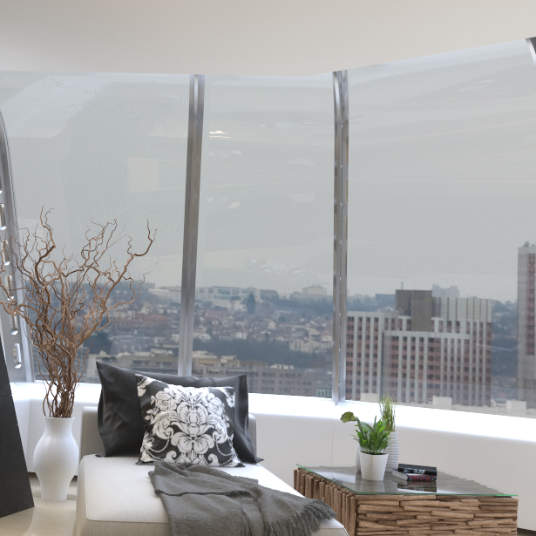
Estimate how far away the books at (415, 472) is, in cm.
464.5
